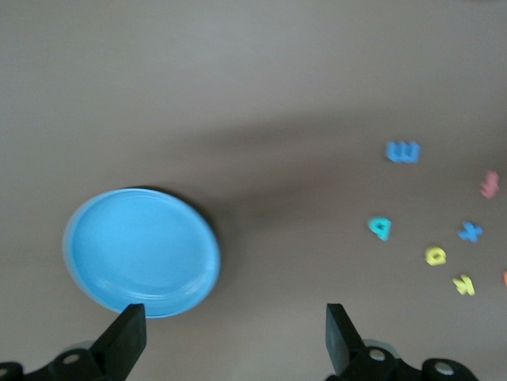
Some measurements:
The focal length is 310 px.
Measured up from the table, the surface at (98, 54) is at 0.0 cm.
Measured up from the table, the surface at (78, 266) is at 2.1 cm.
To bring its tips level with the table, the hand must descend 25.0 cm.
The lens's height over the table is 38.4 cm.
